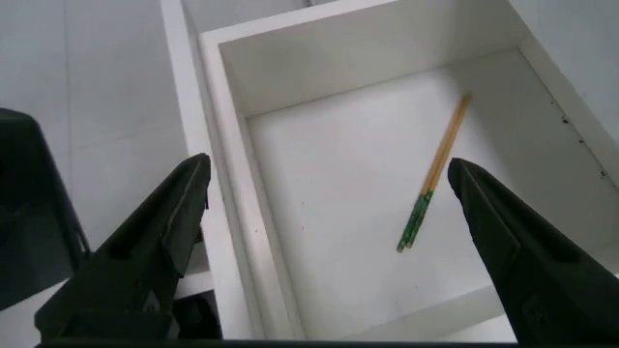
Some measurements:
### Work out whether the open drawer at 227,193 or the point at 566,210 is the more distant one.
point at 566,210

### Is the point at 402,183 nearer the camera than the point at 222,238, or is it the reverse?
point at 222,238

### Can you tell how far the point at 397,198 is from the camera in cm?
39.9

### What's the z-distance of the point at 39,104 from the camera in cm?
94.4

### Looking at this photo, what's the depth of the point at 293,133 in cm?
42.7

